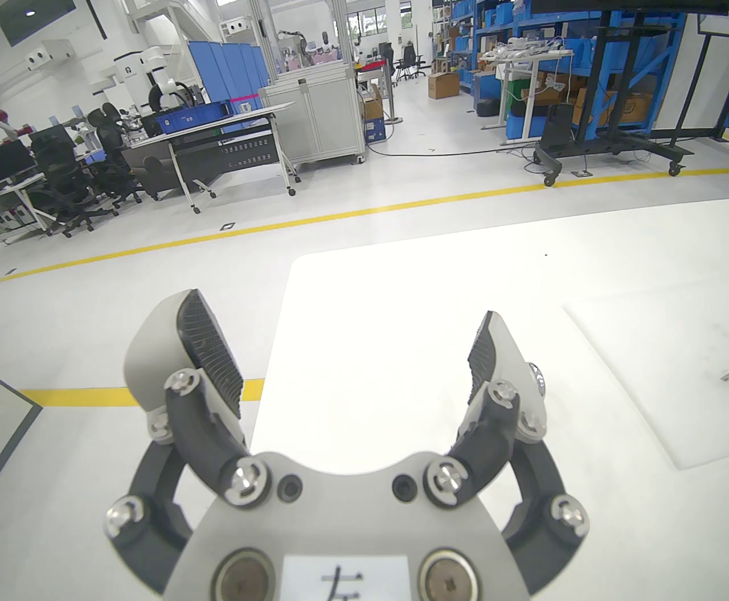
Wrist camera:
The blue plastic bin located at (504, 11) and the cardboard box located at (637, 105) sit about 243 centimetres from each other.
